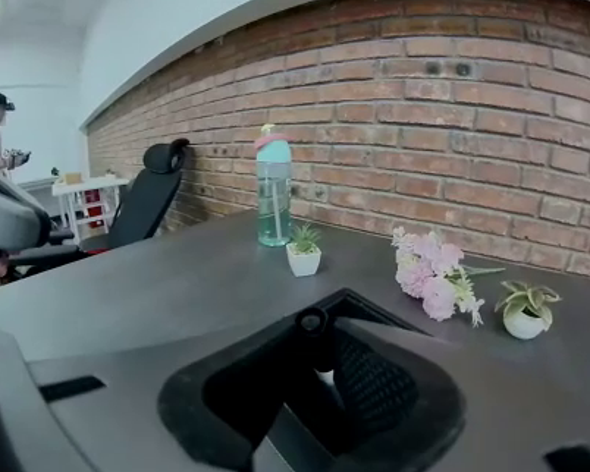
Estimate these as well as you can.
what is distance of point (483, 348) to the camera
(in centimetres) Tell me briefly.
Somewhere near 21.6 cm.
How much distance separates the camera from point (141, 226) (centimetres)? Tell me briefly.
83.1 cm or so.
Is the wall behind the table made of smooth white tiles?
No, it's red-brown brick.
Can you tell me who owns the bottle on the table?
I can't tell who owns the bottle just by looking at it.
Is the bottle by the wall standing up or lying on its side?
The bottle is standing upright.
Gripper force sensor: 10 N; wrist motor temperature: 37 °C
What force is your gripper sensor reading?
10 N
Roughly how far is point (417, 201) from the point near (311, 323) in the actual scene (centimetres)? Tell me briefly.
Close to 51.2 cm.
